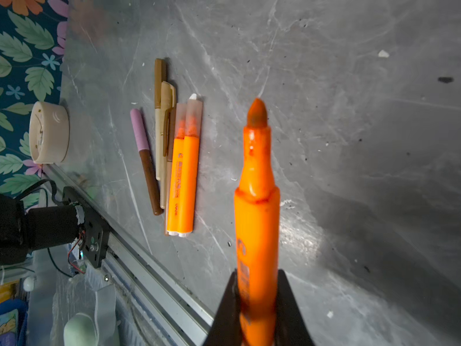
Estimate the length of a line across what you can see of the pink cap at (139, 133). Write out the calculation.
Actual size ≈ 5.7 cm
Edges: (133, 108), (144, 149)
Size in the image = √((144 - 133)² + (149 - 108)²) = 42 px
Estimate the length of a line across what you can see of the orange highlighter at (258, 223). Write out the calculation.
Actual size ≈ 1.3 cm
Edges: (235, 223), (278, 223)
Size in the image = 278 - 235 = 43 px
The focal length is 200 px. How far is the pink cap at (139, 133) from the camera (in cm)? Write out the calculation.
Depth = focal length × actual size / size in the image = 200 × 5.7 / 42 = 27.1 cm
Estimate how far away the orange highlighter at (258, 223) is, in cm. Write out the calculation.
Depth = focal length × actual size / size in the image = 200 × 1.3 / 43 = 6.0 cm
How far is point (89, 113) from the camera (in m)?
0.37
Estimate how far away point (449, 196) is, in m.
0.10
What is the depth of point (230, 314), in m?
0.06
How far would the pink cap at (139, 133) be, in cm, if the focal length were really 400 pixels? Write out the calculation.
Depth = focal length × actual size / size in the image = 400 × 5.7 / 42 = 54.3 cm
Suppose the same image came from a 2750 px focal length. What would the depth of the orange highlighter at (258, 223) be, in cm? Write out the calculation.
Depth = focal length × actual size / size in the image = 2750 × 1.3 / 43 = 83.1 cm
